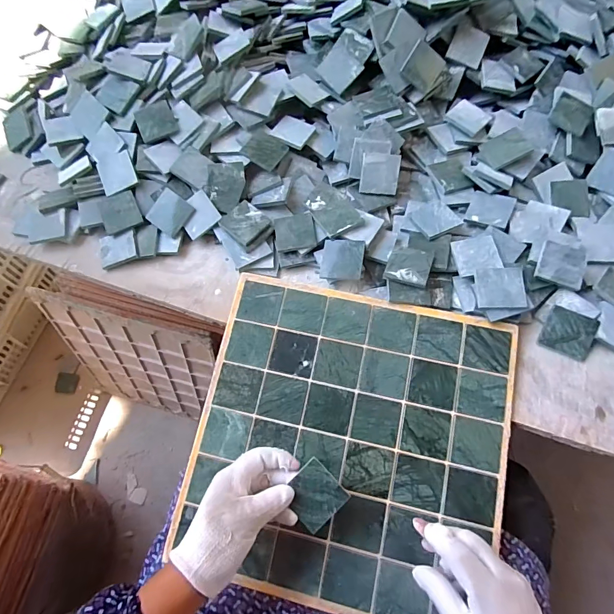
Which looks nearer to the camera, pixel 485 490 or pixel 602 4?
pixel 485 490

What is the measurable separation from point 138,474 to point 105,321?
42.3 cm

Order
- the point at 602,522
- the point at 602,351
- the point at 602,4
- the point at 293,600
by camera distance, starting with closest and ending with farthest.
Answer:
the point at 293,600 → the point at 602,351 → the point at 602,4 → the point at 602,522

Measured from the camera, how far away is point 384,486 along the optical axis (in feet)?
1.309

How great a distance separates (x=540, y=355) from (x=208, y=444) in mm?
391

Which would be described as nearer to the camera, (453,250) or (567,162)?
(453,250)

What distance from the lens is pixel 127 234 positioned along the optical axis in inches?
19.73

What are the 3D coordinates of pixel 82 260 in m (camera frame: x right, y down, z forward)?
(-0.299, -0.061, 0.495)

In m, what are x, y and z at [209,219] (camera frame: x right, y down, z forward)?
(-0.129, -0.112, 0.503)

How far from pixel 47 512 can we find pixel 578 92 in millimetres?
893

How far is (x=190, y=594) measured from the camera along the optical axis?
0.284 metres

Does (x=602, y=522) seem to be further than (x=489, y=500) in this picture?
Yes

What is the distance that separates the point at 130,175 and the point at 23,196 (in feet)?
0.552

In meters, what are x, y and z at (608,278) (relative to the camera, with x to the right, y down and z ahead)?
(0.353, -0.031, 0.488)

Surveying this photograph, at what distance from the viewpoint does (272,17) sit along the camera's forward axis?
0.589 metres

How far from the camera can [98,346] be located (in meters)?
0.721

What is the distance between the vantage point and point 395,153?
0.545m

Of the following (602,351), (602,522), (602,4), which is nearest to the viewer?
(602,351)

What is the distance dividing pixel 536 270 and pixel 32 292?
72.7 cm

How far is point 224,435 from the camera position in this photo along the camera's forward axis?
0.421 meters

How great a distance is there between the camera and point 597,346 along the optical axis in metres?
0.462

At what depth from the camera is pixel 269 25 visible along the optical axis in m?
0.583

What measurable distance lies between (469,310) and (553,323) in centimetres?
9.1
